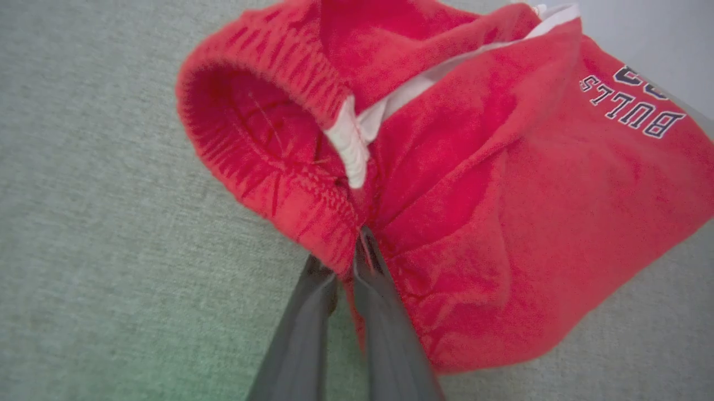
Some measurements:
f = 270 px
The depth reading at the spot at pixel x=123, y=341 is 8.0 cm.
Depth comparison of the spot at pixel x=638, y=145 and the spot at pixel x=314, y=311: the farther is the spot at pixel x=638, y=145.
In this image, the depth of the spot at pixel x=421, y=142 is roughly 10.4 cm.
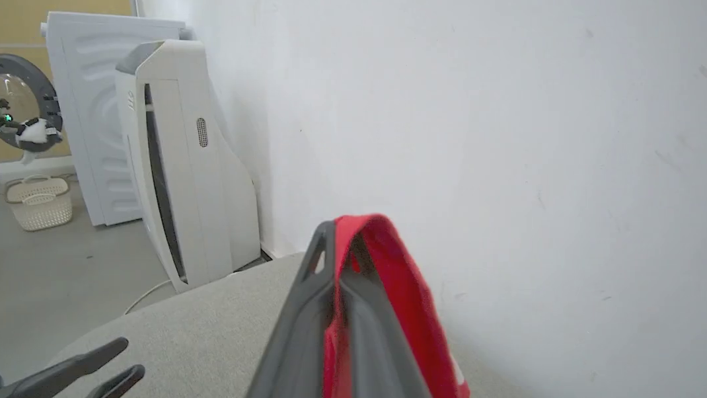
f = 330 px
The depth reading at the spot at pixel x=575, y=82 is 34.7 cm.
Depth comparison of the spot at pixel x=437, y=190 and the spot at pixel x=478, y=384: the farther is the spot at pixel x=437, y=190.
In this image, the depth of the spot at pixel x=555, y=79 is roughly 36.1 cm.
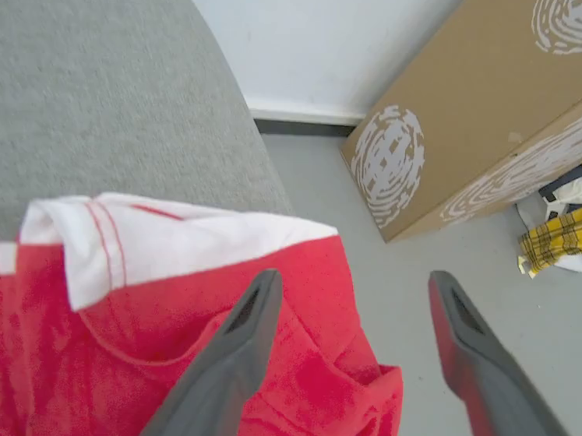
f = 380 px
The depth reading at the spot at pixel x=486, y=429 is 6.1 cm.
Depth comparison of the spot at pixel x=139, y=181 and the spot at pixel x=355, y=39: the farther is the spot at pixel x=355, y=39.
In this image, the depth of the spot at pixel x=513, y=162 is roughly 58.5 cm.
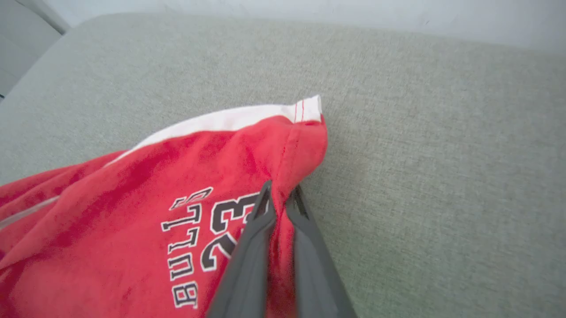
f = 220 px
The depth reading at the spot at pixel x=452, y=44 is 16.2 cm.
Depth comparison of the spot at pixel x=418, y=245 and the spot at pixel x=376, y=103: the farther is the spot at pixel x=376, y=103.
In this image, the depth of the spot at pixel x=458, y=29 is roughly 29.6 cm.
